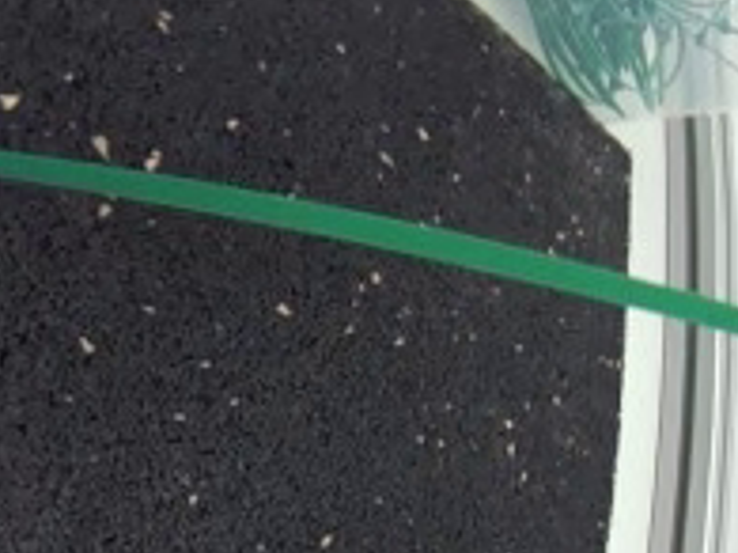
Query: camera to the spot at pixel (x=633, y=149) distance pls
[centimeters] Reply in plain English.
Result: 54.2cm or so.
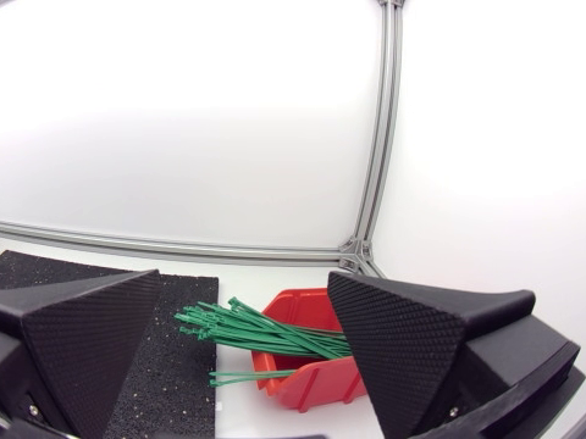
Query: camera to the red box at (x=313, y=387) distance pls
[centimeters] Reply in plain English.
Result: 29.6cm or so.
